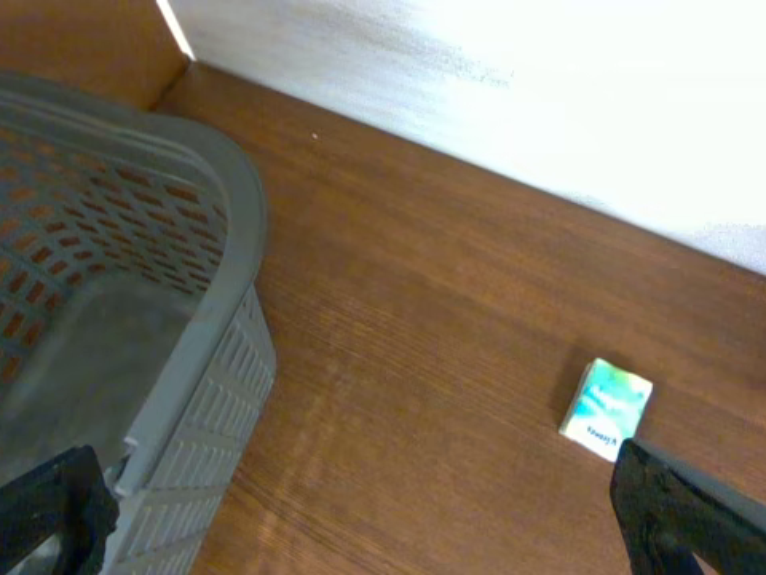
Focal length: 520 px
Please say whether the small teal packet lies to the right of the robot's hand.
yes

Would the hand remain short of the small teal packet following a 0.7 metres forward move along its axis?
no

left/right distance from the fingertips to the grey basket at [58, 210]
The side offset from the fingertips to the grey basket works out to 0.255 metres left.

